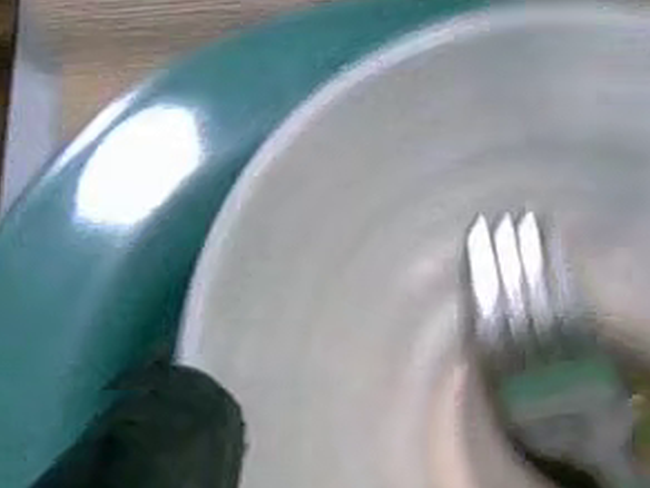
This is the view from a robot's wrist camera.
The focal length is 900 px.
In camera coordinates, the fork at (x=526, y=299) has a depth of 0.189 metres.
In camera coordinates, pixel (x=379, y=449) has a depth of 0.170 metres.
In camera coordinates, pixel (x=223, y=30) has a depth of 0.245 metres.
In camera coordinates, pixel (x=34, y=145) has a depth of 0.236 metres.
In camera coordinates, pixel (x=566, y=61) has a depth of 0.174 metres.
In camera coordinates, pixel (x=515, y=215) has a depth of 0.190 metres.
